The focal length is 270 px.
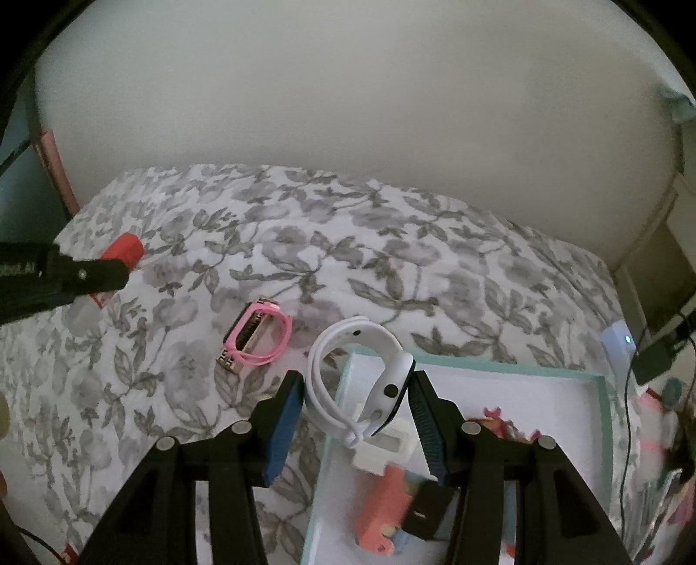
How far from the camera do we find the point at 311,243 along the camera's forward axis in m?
0.321

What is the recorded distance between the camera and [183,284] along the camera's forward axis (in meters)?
0.280

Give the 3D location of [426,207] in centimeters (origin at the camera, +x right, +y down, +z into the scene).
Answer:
(11.3, -15.2, 37.9)

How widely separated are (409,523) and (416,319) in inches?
7.42

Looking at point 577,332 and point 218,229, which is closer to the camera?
point 577,332

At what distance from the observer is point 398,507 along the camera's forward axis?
0.148 m

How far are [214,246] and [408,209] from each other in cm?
27.9

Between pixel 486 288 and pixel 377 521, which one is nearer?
pixel 377 521

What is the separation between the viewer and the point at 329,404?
0.347 feet

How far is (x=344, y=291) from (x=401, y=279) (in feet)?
0.207

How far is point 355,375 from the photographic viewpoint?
0.745 feet

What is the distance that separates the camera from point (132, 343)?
9.05 inches

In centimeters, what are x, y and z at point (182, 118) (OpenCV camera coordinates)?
(-39.1, -43.2, 40.6)

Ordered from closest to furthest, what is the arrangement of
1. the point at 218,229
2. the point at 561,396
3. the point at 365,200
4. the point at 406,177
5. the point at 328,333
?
1. the point at 328,333
2. the point at 561,396
3. the point at 218,229
4. the point at 365,200
5. the point at 406,177

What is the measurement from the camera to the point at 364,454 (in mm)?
169

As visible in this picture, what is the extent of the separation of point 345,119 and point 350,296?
1.066 feet

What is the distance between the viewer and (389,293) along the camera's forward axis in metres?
0.279

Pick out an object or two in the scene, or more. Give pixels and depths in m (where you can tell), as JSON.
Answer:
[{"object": "white smartwatch", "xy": [361, 387], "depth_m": 0.222}, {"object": "teal-rimmed box", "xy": [607, 417]}, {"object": "black block", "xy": [428, 508], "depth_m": 0.135}, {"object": "gold clasp", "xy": [256, 339], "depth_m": 0.241}]
